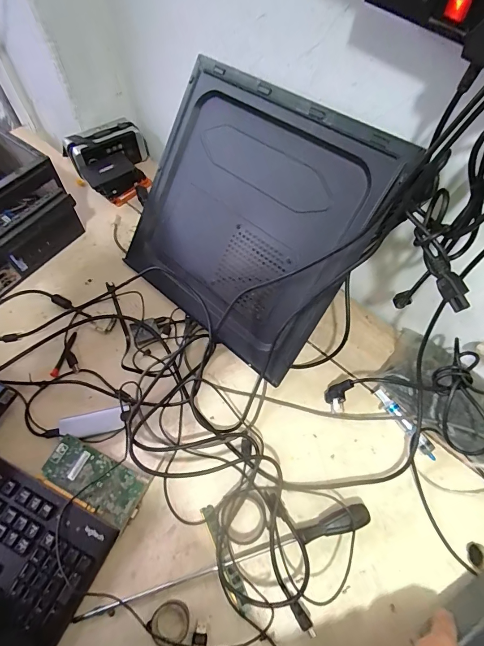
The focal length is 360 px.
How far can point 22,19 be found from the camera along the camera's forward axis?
58.6 centimetres

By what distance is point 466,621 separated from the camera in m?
0.416

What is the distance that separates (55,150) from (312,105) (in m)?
0.592

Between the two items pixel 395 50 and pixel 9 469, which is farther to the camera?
pixel 9 469

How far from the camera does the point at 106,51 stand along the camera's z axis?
2.399 ft

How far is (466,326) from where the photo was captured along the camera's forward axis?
554mm

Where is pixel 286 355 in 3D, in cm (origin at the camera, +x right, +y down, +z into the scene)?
(6.8, 4.9, 53.9)

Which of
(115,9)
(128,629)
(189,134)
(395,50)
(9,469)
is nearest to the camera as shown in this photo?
(395,50)

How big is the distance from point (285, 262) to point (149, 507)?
15.55 inches

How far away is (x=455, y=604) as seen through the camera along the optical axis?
0.439 meters

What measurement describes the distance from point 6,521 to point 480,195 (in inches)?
26.20

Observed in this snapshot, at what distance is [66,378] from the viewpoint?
56.6cm

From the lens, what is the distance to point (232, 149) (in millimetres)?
539

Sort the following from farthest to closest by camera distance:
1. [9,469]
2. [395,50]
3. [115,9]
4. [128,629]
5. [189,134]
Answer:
[115,9] → [189,134] → [9,469] → [128,629] → [395,50]

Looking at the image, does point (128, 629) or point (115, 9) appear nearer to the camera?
point (128, 629)

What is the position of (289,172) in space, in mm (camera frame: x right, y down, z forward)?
(67, -211, 500)

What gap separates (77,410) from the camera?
54.5cm

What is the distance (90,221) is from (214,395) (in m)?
0.438

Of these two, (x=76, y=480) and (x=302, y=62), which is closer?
(x=302, y=62)

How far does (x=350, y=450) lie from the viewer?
54.9cm

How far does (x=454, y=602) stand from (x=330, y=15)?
700 mm

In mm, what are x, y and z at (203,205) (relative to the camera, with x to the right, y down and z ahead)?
(-65, -197, 597)

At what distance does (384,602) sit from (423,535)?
104 mm
